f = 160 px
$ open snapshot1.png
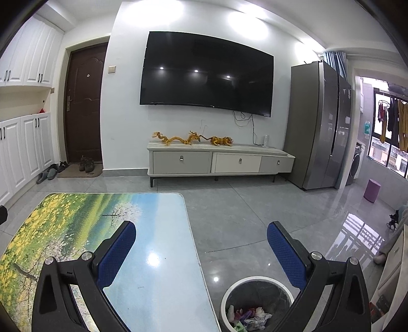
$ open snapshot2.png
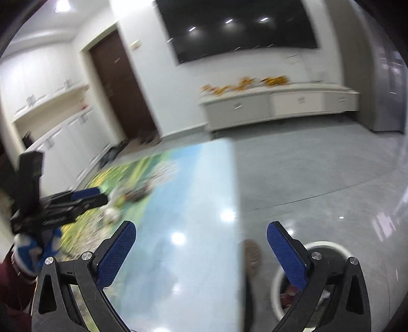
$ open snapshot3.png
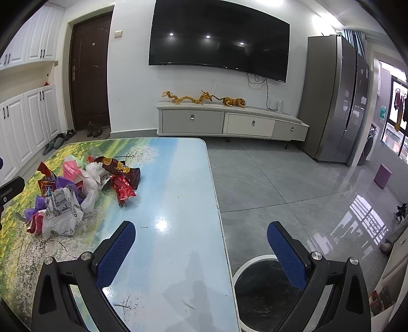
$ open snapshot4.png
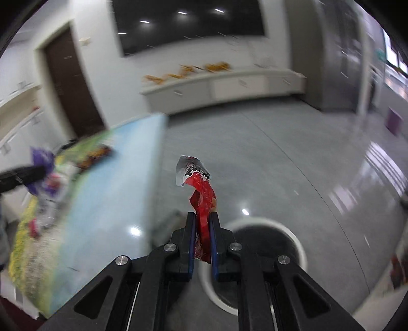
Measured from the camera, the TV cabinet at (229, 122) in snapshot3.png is 150 centimetres away.
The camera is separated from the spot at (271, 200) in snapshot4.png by 72 centimetres.
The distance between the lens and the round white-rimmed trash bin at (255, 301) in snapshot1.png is 45 centimetres.
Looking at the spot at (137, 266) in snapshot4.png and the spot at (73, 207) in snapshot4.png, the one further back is the spot at (73, 207) in snapshot4.png.
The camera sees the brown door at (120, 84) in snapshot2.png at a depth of 196 centimetres.
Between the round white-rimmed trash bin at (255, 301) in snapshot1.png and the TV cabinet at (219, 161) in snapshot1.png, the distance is 137 centimetres.
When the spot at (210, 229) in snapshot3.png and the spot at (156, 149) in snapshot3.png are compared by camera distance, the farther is the spot at (156, 149) in snapshot3.png.
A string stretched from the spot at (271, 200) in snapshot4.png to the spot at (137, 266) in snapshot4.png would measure 76 centimetres.
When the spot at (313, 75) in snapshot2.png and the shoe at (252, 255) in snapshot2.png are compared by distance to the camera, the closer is the shoe at (252, 255) in snapshot2.png.
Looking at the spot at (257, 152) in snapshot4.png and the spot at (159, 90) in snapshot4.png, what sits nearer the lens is the spot at (257, 152) in snapshot4.png.
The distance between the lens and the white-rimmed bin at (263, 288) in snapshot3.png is 45 centimetres.
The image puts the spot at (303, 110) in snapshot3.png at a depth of 170 centimetres.
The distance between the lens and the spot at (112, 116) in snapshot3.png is 151 centimetres.
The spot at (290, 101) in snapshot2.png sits 117 centimetres from the camera.
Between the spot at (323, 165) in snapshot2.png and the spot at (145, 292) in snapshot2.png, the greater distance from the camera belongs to the spot at (323, 165) in snapshot2.png.
